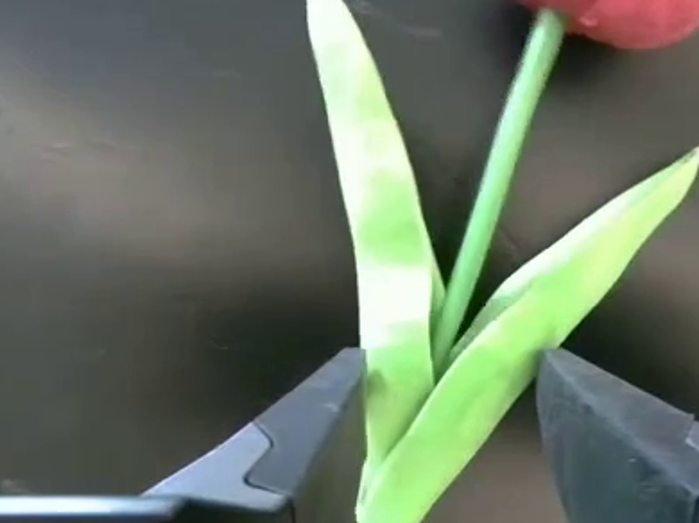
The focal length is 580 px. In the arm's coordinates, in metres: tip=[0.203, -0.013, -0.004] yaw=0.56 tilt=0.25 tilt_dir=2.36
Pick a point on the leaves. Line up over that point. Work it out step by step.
Leaves: at (377, 269)
Spot straight below the gripper: (467, 377)
Error right in the image ≈ -0.016 m
Error up in the image ≈ 0.022 m
Image right, in the arm's axes = (cos(yaw), sin(yaw)) = (cos(0.56), sin(0.56)) = (0.847, 0.531)
Image up, in the arm's axes = (-sin(yaw), cos(yaw)) = (-0.531, 0.847)
Move = error right · image right + error up · image up = -0.016 · (0.847, 0.531) + 0.022 · (-0.531, 0.847) = (-0.025, 0.010) m
Goal = tip + move = (0.203, -0.013) + (-0.025, 0.010) = (0.178, -0.003) m
Distance to move = √((-0.025)² + 0.010²) = 0.027 m
Already lined up (within 0.02 m)? 0.027 ≥ 0.02, so no
